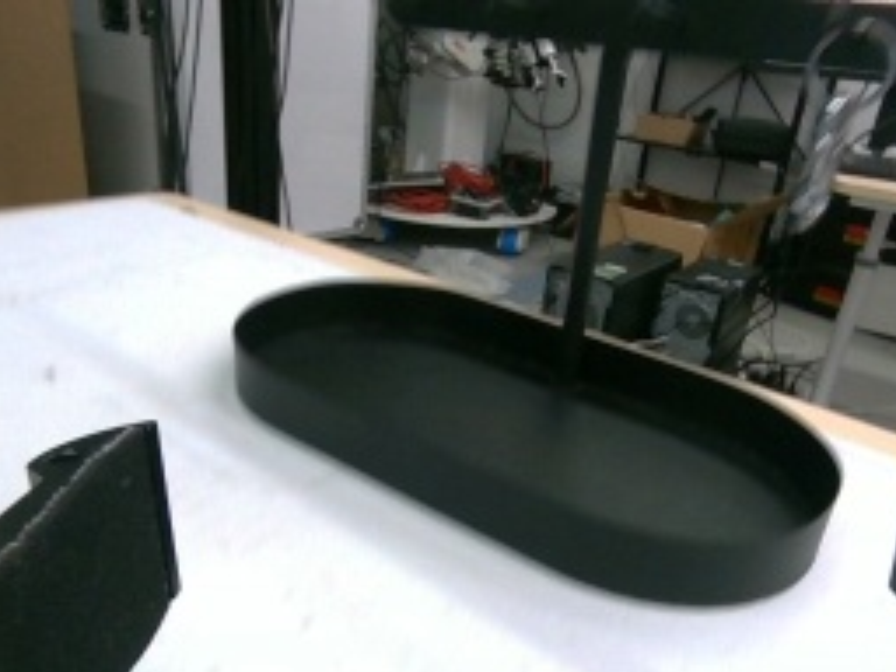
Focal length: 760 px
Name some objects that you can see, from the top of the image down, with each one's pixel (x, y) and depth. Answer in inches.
- cardboard box: [656, 127], 117.5 in
- cardboard box: [694, 229], 94.2 in
- black computer tower: [628, 281], 64.2 in
- black computer tower: [705, 309], 66.0 in

